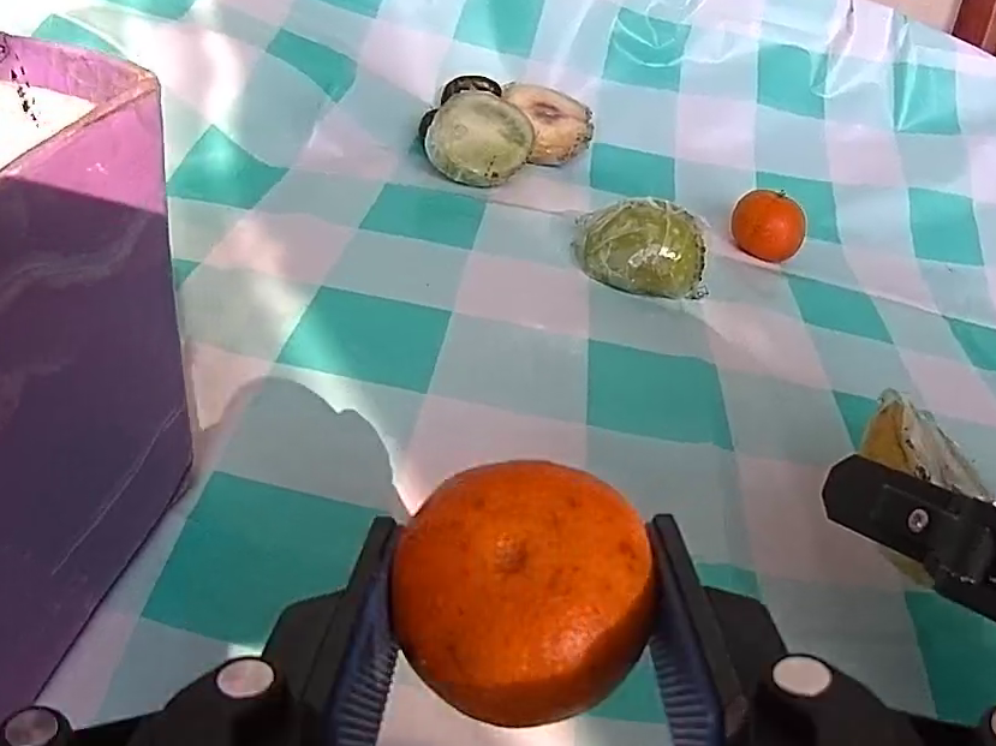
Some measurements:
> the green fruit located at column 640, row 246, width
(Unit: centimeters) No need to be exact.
6 cm
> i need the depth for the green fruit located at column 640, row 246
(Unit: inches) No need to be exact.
13 in
